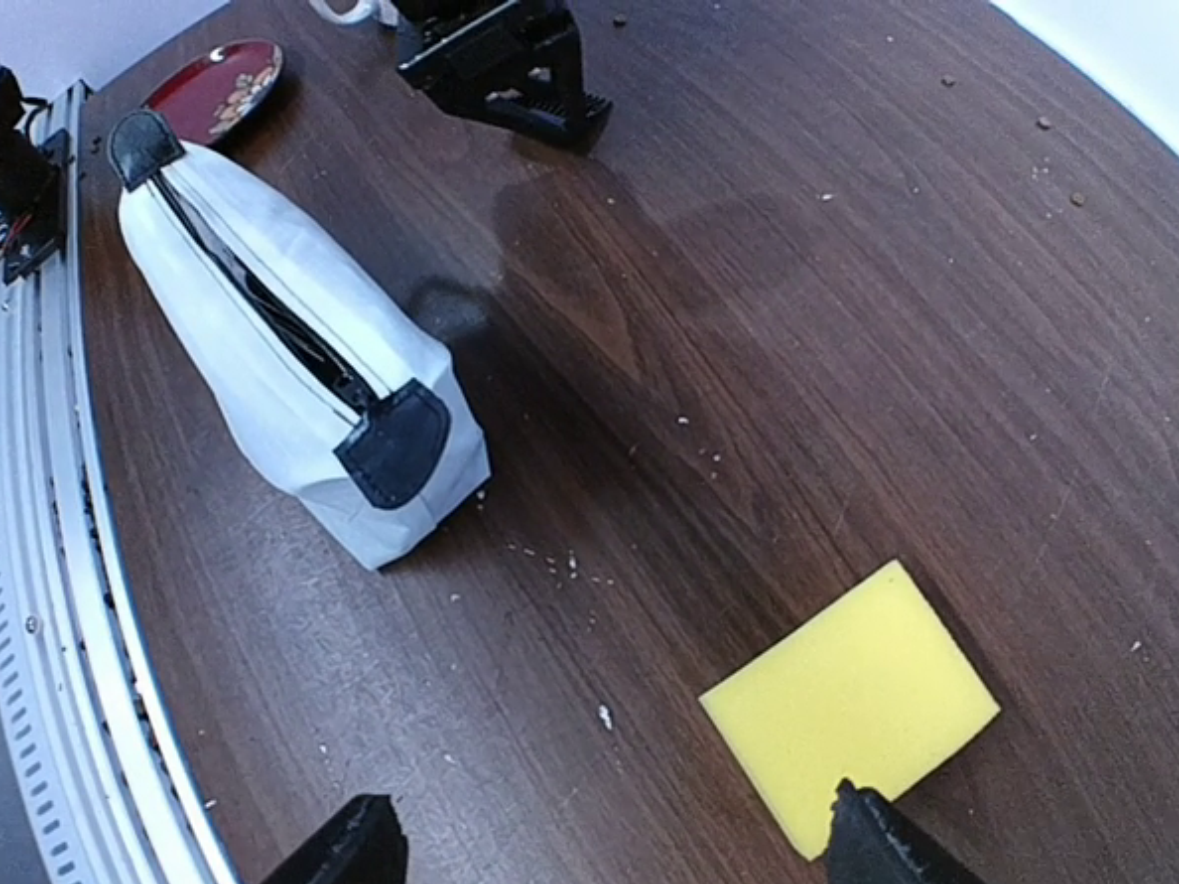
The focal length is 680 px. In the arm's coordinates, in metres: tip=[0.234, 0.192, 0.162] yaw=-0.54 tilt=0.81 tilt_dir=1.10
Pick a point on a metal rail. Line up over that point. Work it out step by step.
Metal rail: at (141, 875)
Spot straight below the gripper: (644, 778)
Gap right in the picture ≈ -0.235 m
Gap up in the picture ≈ -0.070 m
Picture right, in the arm's axes = (cos(yaw), sin(yaw)) = (cos(-0.54), sin(-0.54)) = (0.858, -0.514)
Picture up, in the arm's axes = (-sin(yaw), cos(yaw)) = (0.514, 0.858)
Move = gap right × picture right + gap up × picture up = -0.235 × (0.858, -0.514) + (-0.070) × (0.514, 0.858) = (-0.238, 0.061) m
Target = tip + move = (0.234, 0.192) + (-0.238, 0.061) = (-0.004, 0.253) m
Length of the move = √((-0.238)² + 0.061²) = 0.246 m
Lined up before moving (within 0.02 m)? 0.246 ≥ 0.02, so no
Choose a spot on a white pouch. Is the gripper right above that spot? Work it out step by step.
White pouch: at (340, 398)
Spot straight below the gripper: (644, 778)
Gap right in the picture ≈ -0.081 m
Gap up in the picture ≈ 0.109 m
Picture right, in the arm's axes = (cos(yaw), sin(yaw)) = (cos(-0.54), sin(-0.54)) = (0.858, -0.514)
Picture up, in the arm's axes = (-sin(yaw), cos(yaw)) = (0.514, 0.858)
Move = gap right × picture right + gap up × picture up = -0.081 × (0.858, -0.514) + 0.109 × (0.514, 0.858) = (-0.013, 0.135) m
Target = tip + move = (0.234, 0.192) + (-0.013, 0.135) = (0.221, 0.327) m
Length of the move = √((-0.013)² + 0.135²) = 0.136 m
Lined up (within 0.02 m)? 0.136 ≥ 0.02, so no
